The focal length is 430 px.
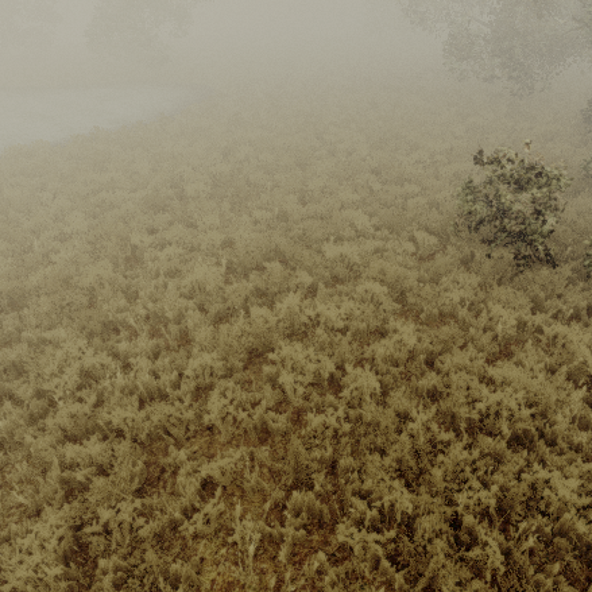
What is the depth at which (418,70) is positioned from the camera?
29.5 m

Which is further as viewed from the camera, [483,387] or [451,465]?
[483,387]

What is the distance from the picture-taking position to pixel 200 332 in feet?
23.6

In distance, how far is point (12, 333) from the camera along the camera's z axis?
25.5 ft

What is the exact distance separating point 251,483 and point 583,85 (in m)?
28.7

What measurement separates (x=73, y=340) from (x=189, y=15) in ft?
106

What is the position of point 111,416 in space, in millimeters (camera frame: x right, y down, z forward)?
(-2231, 1425, 5752)

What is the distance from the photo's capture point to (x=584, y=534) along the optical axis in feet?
14.4

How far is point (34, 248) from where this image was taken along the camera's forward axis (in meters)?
9.73

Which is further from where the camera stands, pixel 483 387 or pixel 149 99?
pixel 149 99

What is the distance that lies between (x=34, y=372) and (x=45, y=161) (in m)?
10.8

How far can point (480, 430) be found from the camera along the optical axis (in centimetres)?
573

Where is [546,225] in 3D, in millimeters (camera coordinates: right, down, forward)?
(4661, -1304, 7505)

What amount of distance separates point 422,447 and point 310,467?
4.39 ft

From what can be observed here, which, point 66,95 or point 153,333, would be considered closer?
point 153,333

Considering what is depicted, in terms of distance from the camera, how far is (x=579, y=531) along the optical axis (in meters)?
4.37

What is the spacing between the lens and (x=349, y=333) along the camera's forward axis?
7060 mm

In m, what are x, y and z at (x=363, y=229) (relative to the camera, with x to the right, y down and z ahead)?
(1.57, -1.55, 9.71)

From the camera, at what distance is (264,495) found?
5.30 m

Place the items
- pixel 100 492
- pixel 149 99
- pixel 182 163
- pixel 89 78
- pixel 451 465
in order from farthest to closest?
pixel 89 78
pixel 149 99
pixel 182 163
pixel 100 492
pixel 451 465

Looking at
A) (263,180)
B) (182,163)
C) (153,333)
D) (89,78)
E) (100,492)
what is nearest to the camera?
(100,492)

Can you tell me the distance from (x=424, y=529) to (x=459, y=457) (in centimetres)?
82
